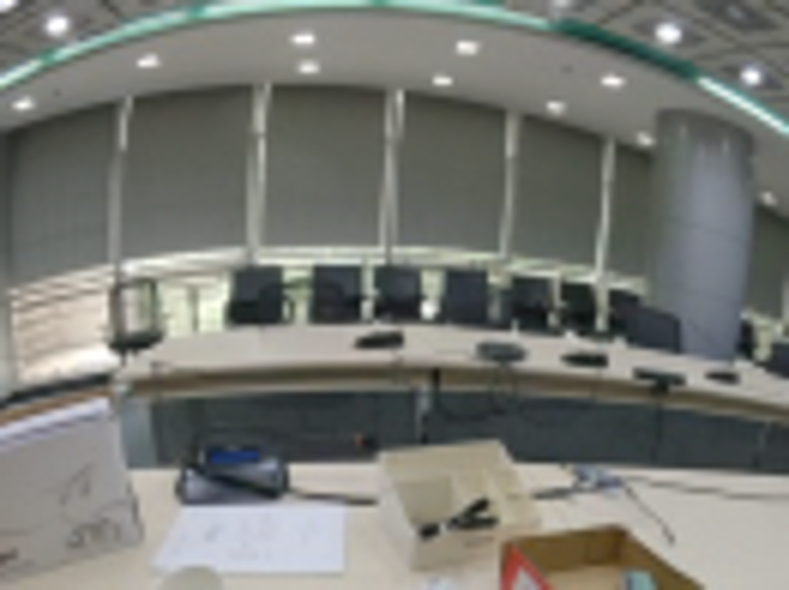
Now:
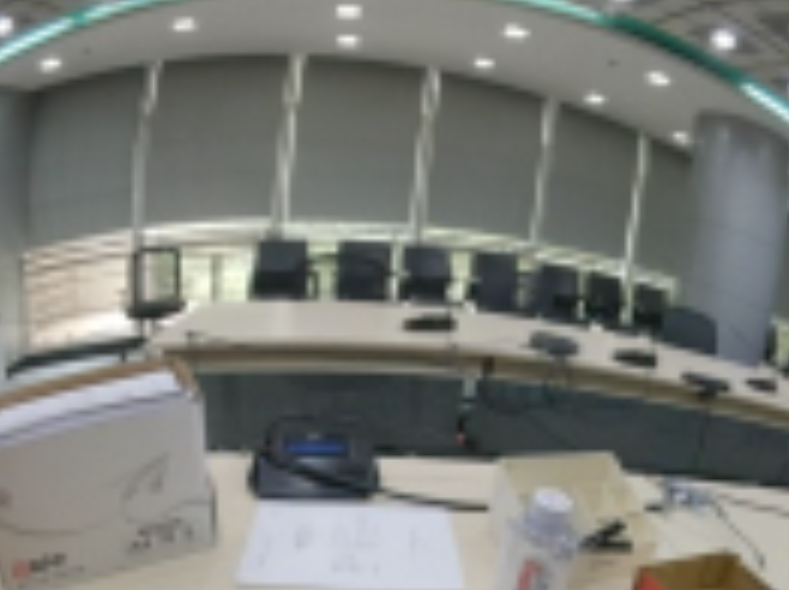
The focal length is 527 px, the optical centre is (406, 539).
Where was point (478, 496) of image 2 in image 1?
[374, 491]
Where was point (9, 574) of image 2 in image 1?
out of view
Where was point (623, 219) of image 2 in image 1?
[593, 226]
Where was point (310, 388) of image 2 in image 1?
[273, 409]
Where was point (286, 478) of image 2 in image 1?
[209, 485]
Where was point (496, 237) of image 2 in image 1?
[466, 253]
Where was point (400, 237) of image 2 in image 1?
[371, 259]
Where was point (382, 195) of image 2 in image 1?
[352, 218]
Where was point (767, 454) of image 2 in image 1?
[738, 447]
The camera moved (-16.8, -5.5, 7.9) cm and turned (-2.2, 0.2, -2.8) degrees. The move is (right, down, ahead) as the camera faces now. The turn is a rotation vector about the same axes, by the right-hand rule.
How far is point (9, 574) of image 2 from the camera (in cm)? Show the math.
Same point in image 1: out of view, so can't triangulate
Estimated depth ≈ 52.7 cm
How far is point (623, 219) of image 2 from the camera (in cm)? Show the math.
Same point in image 1: (593, 226)
Lens distortion: too large to triangulate
Estimated depth ≈ 502.7 cm
